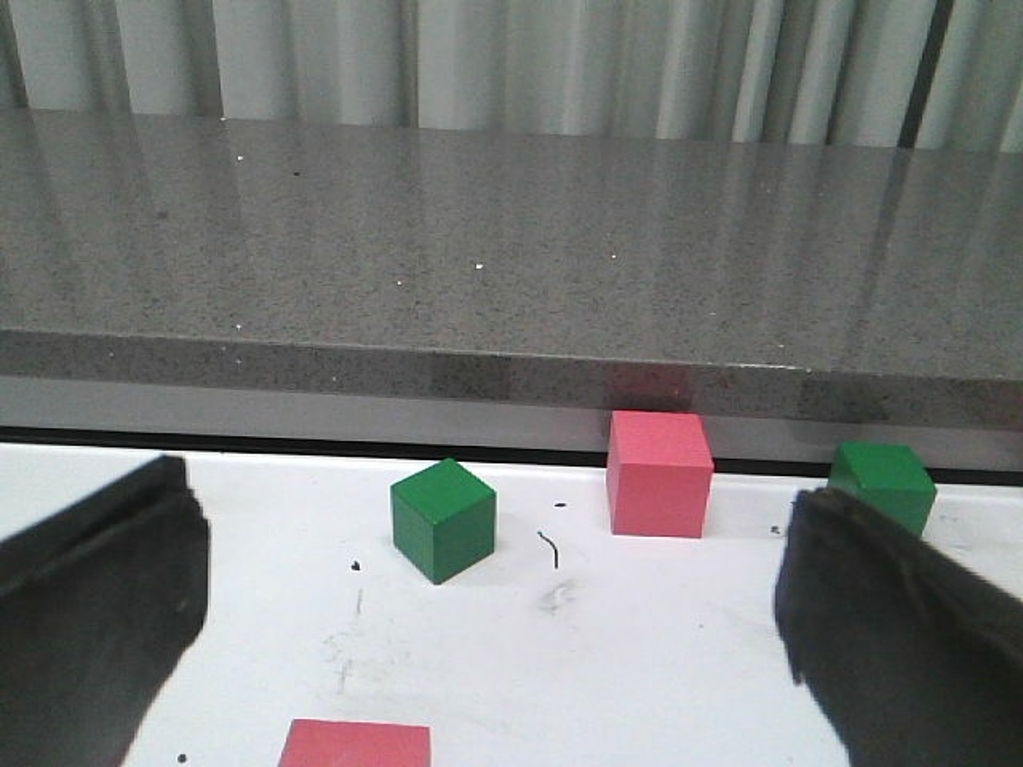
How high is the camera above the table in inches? 14.4
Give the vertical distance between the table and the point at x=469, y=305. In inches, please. 3.7
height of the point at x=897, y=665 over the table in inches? 11.9
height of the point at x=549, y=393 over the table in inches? 2.4
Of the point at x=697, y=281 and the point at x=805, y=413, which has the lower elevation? point at x=805, y=413
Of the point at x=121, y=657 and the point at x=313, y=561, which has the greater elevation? point at x=121, y=657
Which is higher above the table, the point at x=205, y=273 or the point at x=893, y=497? point at x=205, y=273
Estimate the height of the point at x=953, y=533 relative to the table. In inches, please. 0.0
